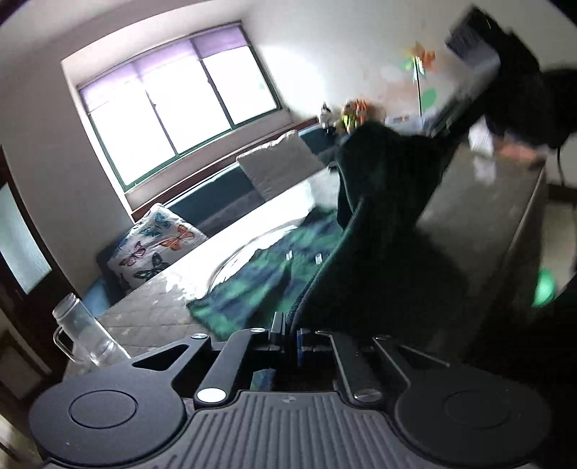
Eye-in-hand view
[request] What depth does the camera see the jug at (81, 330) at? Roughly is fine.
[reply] approx. 0.4 m
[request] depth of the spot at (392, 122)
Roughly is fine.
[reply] approx. 1.6 m
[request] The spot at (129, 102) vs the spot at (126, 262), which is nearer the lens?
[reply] the spot at (126, 262)
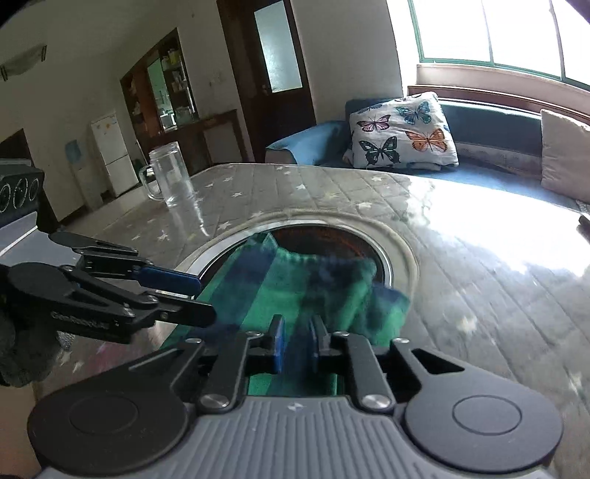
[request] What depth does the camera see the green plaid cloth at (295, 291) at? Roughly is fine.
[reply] approx. 0.2 m
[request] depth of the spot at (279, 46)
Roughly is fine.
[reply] approx. 2.1 m
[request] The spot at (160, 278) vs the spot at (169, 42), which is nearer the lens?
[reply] the spot at (160, 278)
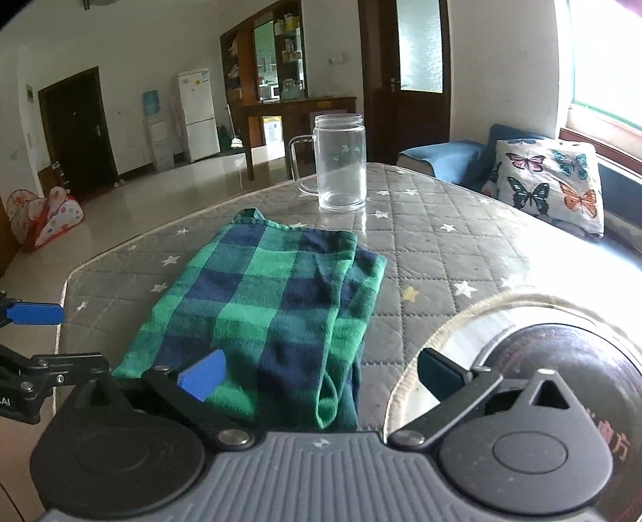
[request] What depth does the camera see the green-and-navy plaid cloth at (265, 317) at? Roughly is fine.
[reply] approx. 0.2 m
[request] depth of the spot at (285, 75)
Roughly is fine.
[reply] approx. 2.9 m
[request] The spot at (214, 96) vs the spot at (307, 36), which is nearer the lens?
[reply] the spot at (307, 36)
